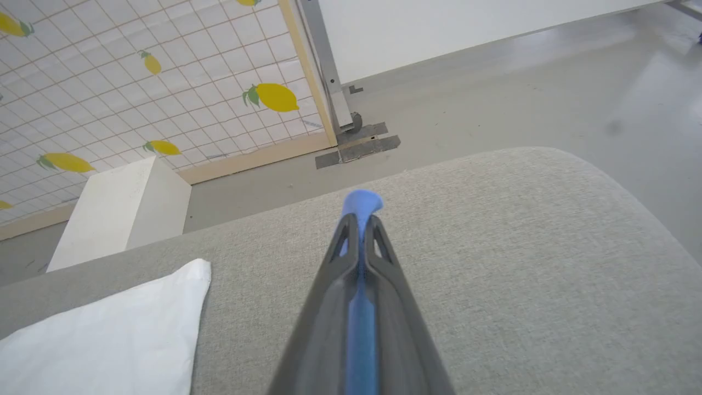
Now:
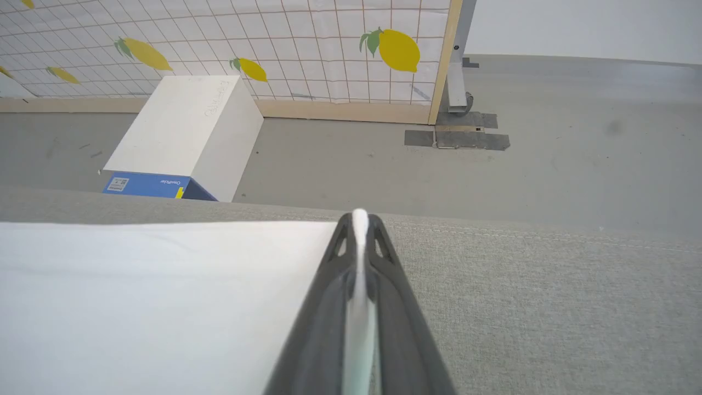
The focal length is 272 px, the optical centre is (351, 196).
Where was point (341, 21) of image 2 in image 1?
[220, 88]
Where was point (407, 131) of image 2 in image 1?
[317, 158]
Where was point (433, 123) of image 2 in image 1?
[335, 144]
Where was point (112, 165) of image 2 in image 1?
[52, 267]
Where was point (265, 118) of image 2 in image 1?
[193, 185]
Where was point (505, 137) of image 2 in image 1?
[396, 137]
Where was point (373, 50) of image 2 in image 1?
[256, 102]
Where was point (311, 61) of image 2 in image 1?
[211, 125]
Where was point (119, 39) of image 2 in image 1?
[40, 156]
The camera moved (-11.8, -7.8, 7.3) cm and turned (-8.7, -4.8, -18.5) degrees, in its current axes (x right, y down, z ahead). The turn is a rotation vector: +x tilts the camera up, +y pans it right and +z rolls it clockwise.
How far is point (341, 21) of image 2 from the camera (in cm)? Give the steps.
Match in image 1: (220, 88)
Lens distortion: small
Corrected for the turn = (220, 88) rotated by (8.7, 4.8, 18.5) degrees = (286, 6)
Shift in x = 286 - 341 = -55 px
Pixels from centre = 286 - 351 = -65 px
Depth = (focal length · move right - pixels from centre · move ahead) / shift = (272 · (-11.8) - (-65) · 7.3) / (-55) = (-3209.6 - (-474.5)) / (-55) = -2735.1 / (-55) = 49.7 cm
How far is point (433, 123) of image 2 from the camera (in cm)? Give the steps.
Match in image 1: (335, 144)
Lens distortion: small
Corrected for the turn = (335, 144) rotated by (8.7, 4.8, 18.5) degrees = (382, 101)
Shift in x = 382 - 433 = -51 px
Pixels from centre = 382 - 351 = 31 px
Depth = (focal length · move right - pixels from centre · move ahead) / shift = (272 · (-11.8) - 31 · 7.3) / (-51) = (-3209.6 - 226.3) / (-51) = -3435.9 / (-51) = 67.4 cm
